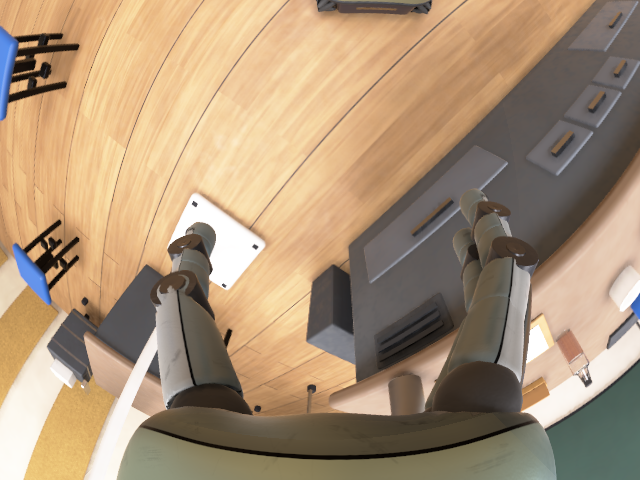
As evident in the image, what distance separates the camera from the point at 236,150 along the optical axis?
1.000 meters

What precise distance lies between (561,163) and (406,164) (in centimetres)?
64.2

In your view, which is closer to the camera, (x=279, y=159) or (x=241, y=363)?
(x=279, y=159)

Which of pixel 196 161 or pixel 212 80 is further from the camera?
pixel 196 161

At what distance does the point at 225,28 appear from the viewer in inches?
27.96

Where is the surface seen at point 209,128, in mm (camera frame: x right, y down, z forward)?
(-472, -476, 946)

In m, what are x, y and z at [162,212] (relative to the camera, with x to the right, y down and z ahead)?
(-0.843, -0.147, 1.179)

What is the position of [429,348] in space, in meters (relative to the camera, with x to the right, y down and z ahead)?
(0.226, 0.224, 0.459)

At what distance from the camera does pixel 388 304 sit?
744 mm

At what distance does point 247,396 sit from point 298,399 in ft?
1.940

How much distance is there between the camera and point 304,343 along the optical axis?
1.705 meters

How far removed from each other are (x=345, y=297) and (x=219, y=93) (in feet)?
3.450

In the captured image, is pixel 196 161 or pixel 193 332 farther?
pixel 196 161

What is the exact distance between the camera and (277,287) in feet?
4.634

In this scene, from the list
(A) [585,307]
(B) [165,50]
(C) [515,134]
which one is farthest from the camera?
(B) [165,50]

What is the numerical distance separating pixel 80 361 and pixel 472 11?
3.425m

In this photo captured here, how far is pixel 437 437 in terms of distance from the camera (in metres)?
0.026

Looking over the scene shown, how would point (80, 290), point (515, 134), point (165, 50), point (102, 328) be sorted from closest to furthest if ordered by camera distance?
point (515, 134), point (165, 50), point (102, 328), point (80, 290)

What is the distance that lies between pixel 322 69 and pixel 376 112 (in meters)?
0.268

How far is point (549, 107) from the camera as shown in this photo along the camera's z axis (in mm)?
523

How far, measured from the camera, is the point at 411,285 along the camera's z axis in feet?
2.330

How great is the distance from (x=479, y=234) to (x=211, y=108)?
1106 mm

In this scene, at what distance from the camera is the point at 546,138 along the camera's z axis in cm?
49.6
